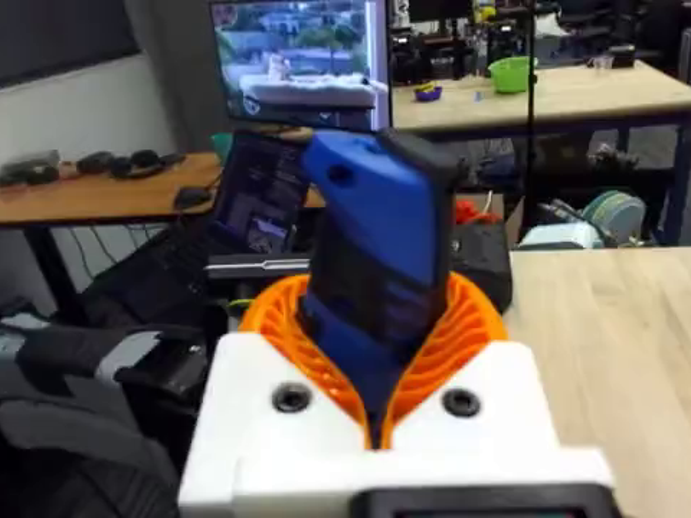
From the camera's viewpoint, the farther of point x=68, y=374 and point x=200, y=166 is point x=200, y=166.
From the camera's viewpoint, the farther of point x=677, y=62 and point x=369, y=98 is point x=677, y=62.
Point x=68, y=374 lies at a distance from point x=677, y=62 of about 558 cm.
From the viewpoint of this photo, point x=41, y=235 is 226 cm away.
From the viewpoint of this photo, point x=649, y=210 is 202 cm away.
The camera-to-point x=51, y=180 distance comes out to 199 cm.
